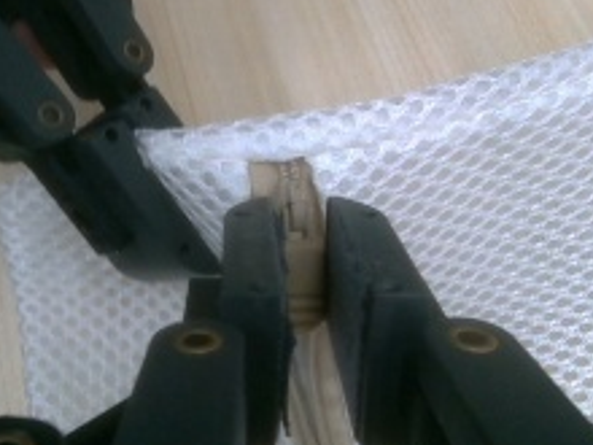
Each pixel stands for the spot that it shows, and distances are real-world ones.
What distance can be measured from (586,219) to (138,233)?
10.9cm

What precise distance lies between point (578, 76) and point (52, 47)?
13.2 centimetres

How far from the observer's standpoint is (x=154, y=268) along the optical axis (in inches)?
4.62

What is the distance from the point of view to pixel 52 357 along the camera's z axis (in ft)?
0.487

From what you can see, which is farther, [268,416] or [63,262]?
[63,262]

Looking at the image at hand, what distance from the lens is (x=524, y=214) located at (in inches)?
5.99

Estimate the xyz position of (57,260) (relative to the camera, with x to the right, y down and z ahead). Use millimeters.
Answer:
(-65, 10, 155)

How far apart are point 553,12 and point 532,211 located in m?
0.064

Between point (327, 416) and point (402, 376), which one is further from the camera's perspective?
point (327, 416)

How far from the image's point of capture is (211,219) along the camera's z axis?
0.109m

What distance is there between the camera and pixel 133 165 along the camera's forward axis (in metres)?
0.116

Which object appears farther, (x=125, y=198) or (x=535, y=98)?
(x=535, y=98)

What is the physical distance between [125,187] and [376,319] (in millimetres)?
63

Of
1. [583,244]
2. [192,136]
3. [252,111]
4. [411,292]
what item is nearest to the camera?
[411,292]

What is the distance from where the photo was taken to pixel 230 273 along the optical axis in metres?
0.077

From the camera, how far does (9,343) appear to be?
0.506ft

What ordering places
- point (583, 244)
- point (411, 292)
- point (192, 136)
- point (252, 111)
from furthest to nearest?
point (252, 111)
point (583, 244)
point (192, 136)
point (411, 292)

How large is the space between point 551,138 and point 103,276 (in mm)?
122

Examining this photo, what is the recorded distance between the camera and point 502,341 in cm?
6.9

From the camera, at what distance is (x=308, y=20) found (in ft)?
0.590

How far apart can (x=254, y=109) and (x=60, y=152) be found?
0.074 metres

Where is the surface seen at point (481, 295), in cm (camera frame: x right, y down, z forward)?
(4.5, 1.8, 14.8)

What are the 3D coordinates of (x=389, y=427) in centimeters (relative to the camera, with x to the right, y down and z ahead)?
(1.2, 2.6, 7.7)
